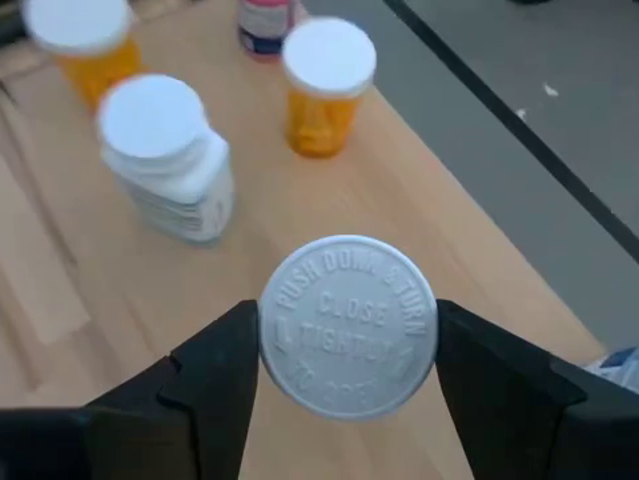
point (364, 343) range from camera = 3.9 inches.
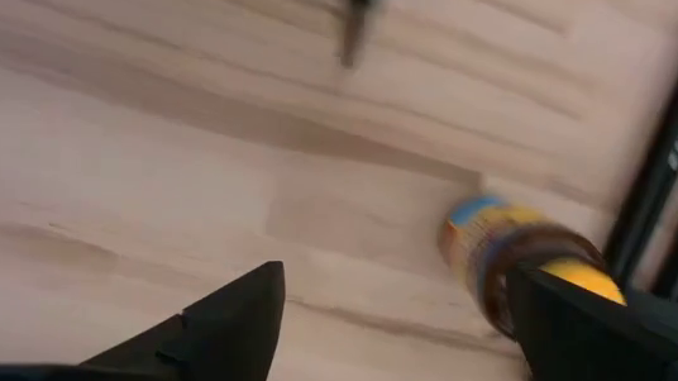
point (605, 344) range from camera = 2.6 inches.
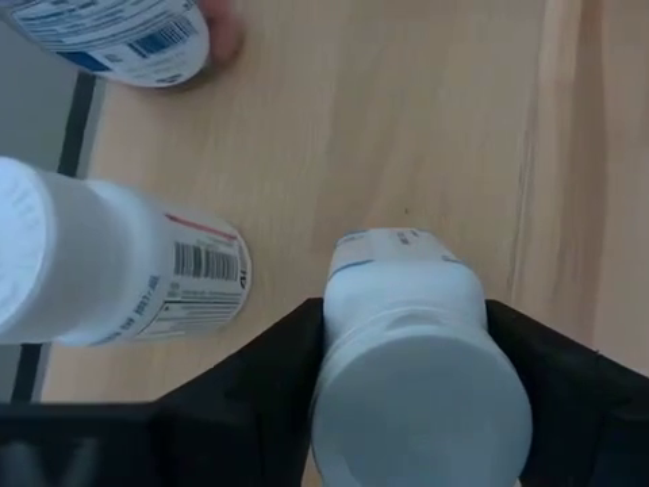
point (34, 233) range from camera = 4.0 inches.
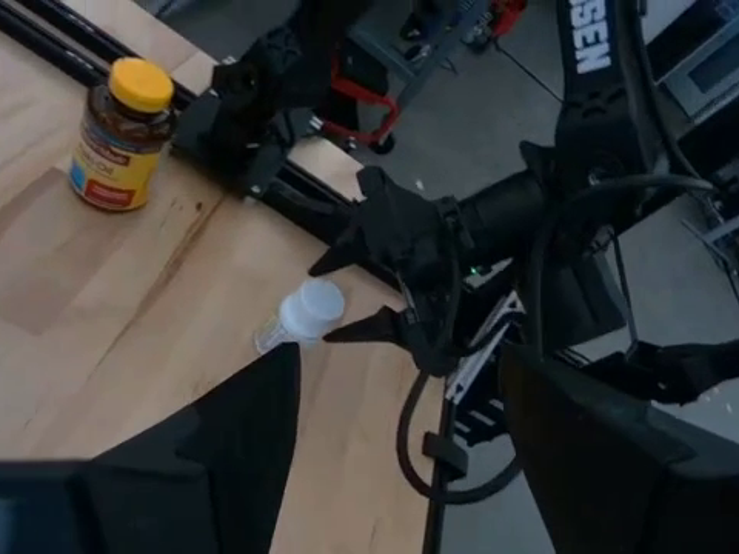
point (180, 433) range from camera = 2.5 inches.
